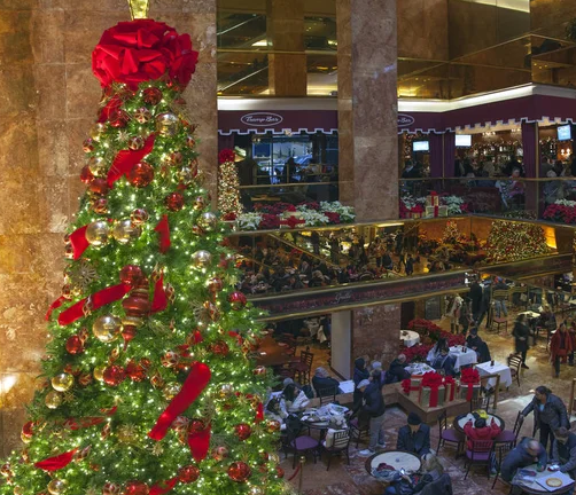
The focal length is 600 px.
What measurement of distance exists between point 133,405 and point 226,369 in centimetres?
73

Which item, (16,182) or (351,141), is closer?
(16,182)

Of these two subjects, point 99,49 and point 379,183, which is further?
point 379,183

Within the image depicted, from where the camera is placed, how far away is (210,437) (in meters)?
4.36

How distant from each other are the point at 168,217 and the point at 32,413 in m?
1.80

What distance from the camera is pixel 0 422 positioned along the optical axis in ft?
23.0

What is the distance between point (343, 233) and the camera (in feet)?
42.9

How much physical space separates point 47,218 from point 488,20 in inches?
711

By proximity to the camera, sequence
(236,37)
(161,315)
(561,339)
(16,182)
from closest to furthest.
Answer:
(161,315)
(16,182)
(561,339)
(236,37)

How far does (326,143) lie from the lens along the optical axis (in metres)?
18.7

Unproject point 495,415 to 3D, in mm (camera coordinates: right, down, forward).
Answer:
(3615, 2931, 10504)

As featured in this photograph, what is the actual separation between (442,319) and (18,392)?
41.6ft

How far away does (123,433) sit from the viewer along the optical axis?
4165mm

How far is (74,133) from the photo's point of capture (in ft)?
23.2

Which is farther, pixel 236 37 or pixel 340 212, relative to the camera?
pixel 236 37

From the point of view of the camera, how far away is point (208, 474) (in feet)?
14.4

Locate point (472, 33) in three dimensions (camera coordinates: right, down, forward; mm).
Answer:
(6528, -7585, 21003)

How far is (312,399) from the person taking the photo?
1134 cm

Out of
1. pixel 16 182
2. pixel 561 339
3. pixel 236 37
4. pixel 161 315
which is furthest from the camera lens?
pixel 236 37

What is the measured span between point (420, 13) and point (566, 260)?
10.2 m

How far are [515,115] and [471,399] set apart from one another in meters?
8.12

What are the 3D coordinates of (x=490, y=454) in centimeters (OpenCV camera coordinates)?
(315, 322, 937)

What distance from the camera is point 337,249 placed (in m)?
12.8
